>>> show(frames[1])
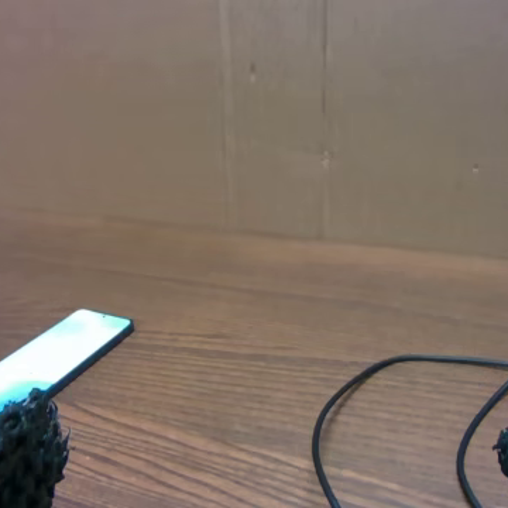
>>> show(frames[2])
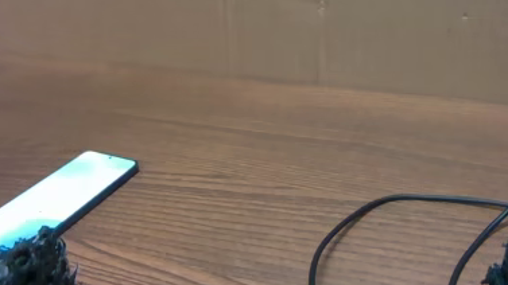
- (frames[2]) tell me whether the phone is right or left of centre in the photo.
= left
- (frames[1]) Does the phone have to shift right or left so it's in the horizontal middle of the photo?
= right
